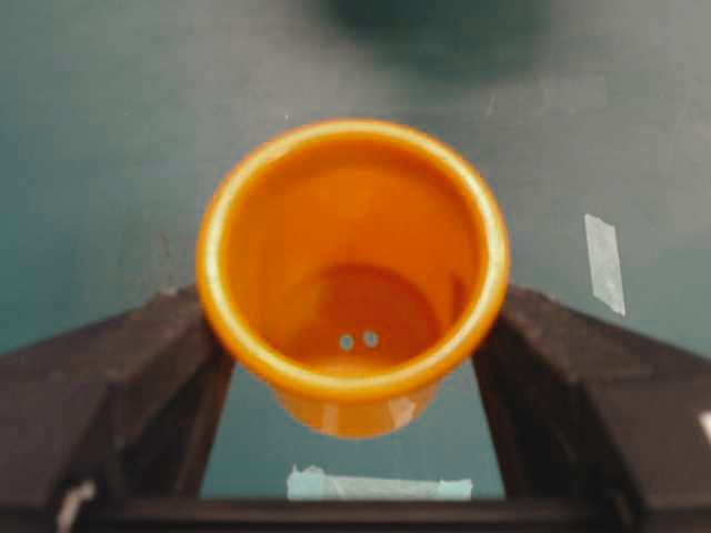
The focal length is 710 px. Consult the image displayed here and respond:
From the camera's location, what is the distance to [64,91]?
29.9 centimetres

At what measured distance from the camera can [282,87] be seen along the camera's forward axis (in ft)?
0.97

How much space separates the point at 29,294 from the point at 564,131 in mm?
217

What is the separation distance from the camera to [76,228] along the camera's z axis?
0.895 feet

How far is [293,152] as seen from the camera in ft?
0.40

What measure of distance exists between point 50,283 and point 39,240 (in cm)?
1.9

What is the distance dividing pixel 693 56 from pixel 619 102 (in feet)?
0.14

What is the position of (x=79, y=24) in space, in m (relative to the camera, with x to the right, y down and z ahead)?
(-0.117, -0.106, 0.314)

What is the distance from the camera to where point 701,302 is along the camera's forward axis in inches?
9.94

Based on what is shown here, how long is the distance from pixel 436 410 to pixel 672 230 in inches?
4.48

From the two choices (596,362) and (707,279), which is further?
(707,279)

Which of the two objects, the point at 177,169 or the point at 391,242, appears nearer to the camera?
the point at 391,242

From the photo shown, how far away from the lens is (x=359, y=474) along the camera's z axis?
232mm

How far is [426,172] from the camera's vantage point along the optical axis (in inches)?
4.90

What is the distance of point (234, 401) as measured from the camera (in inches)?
9.59

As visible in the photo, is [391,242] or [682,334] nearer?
[391,242]

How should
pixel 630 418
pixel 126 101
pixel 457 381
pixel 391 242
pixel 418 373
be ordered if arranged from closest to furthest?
pixel 630 418
pixel 418 373
pixel 391 242
pixel 457 381
pixel 126 101

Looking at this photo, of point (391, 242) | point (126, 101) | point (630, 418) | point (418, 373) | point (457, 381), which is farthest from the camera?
point (126, 101)

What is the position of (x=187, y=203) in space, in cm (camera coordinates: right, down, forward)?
(-6.1, -2.3, 27.5)

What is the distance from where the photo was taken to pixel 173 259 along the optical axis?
0.27 metres

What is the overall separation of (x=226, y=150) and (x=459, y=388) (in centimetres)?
13.1

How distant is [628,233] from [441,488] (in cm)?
11.8

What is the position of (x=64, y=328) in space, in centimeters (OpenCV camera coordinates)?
(-10.1, 2.4, 25.7)
